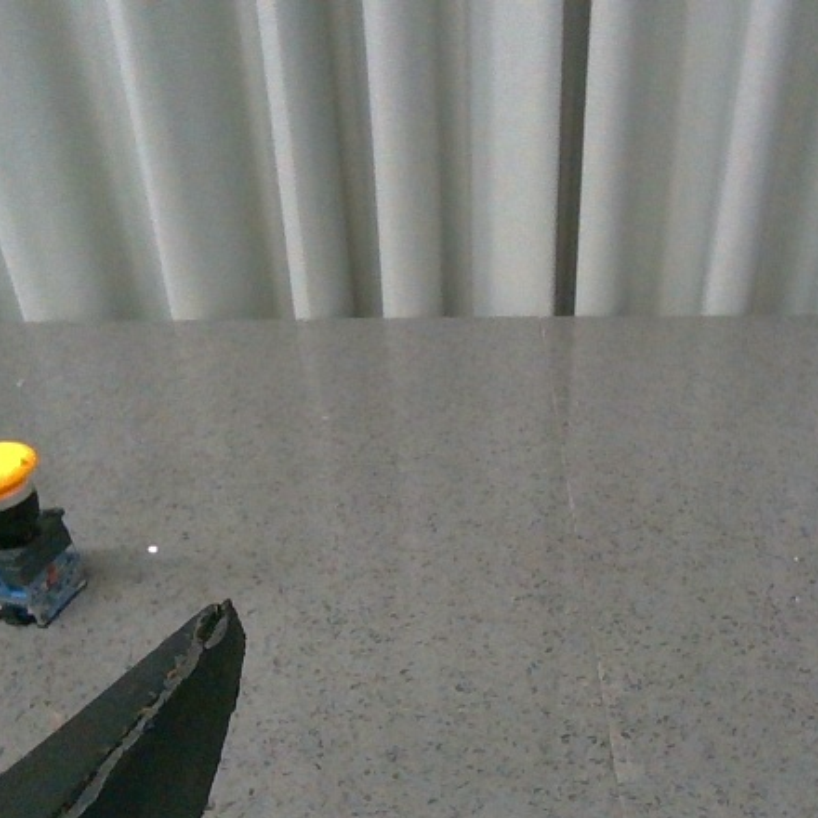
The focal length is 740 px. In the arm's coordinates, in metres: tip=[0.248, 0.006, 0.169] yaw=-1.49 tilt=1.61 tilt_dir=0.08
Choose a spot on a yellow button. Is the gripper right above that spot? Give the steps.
Yellow button: pixel (2, 527)
Going straight down, the gripper lands: below the image
Error right in the image ≈ -0.207 m
Error up in the image ≈ 0.183 m
Image right, in the arm's axes = (cos(yaw), sin(yaw)) = (cos(-1.49), sin(-1.49)) = (0.081, -0.997)
Image up, in the arm's axes = (-sin(yaw), cos(yaw)) = (0.997, 0.081)
Move = error right × image right + error up × image up = -0.207 × (0.081, -0.997) + 0.183 × (0.997, 0.081) = (0.166, 0.221) m
Goal = tip + move = (0.248, 0.006) + (0.166, 0.221) = (0.414, 0.227) m
Length of the move = √(0.166² + 0.221²) = 0.276 m
Lined up (within 0.02 m)? 0.276 ≥ 0.02, so no
